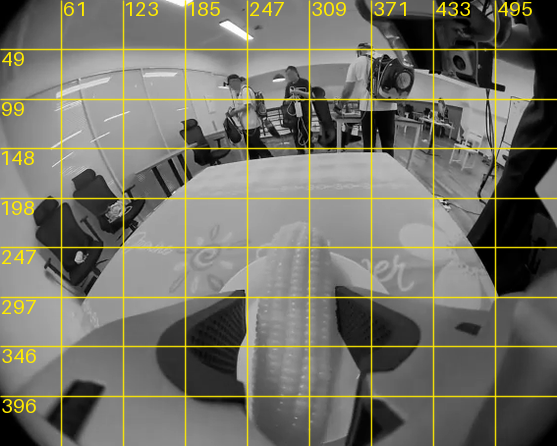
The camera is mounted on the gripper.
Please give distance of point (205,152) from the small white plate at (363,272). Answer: 2.69 m
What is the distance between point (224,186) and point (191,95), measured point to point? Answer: 3.73 m
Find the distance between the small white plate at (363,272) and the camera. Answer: 0.12 m
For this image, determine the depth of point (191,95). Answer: 2.32 m
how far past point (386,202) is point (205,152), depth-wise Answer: 1.97 m
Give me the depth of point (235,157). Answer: 3.26 m
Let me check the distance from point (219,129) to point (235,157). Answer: 1.12 m
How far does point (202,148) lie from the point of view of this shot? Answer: 2.09 m
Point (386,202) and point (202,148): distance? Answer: 2.62 m
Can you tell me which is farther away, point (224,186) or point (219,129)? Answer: point (219,129)
